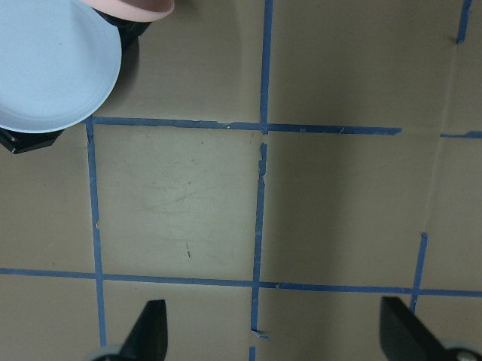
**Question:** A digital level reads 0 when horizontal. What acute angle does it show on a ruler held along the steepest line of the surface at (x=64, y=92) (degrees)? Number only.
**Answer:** 20

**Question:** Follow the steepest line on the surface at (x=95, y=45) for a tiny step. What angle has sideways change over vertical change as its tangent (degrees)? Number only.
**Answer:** 66

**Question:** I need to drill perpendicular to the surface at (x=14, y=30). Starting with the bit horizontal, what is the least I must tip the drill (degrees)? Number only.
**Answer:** 74

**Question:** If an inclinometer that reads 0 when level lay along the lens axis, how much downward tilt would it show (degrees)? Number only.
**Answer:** 76

